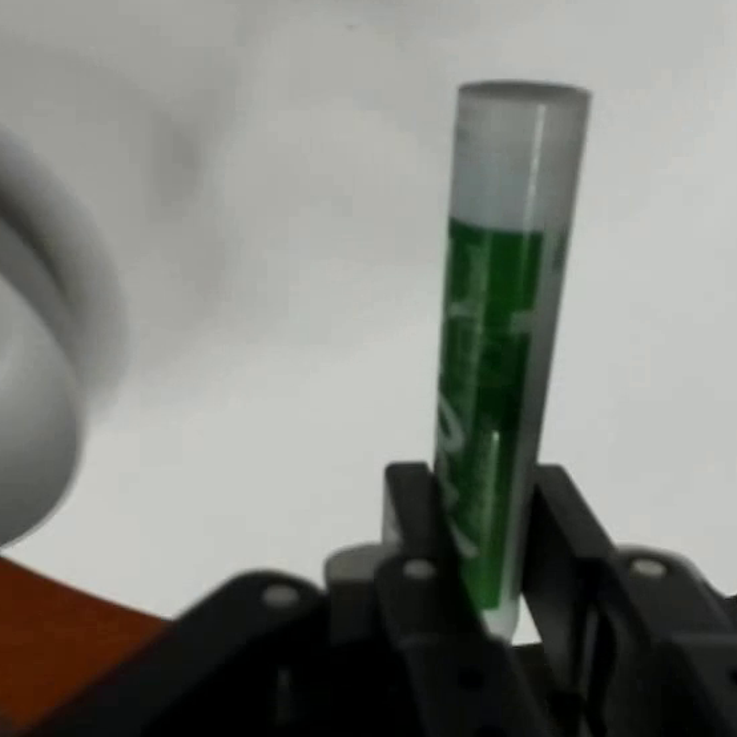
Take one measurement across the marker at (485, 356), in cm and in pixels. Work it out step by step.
Real size ≈ 1.5 cm
Endpoints: (440, 350), (551, 365)
Apparent size = sqrt((551 - 440)^2 + (365 - 350)^2) = 112 px
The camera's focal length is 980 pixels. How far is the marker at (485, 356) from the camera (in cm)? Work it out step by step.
Depth = focal length * real size / apparent size = 980 * 1.5 / 112 = 13.1 cm
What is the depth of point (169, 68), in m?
0.322
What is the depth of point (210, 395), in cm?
41.5
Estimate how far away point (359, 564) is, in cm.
14.5
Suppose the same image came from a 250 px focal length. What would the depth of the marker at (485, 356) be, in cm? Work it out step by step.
Depth = focal length * real size / apparent size = 250 * 1.5 / 112 = 3.3 cm
